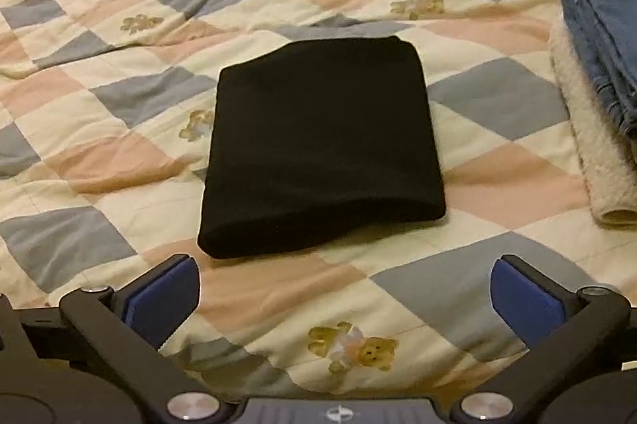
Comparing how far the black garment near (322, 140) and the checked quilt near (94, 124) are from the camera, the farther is the checked quilt.
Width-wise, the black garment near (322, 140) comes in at 24.0 cm.
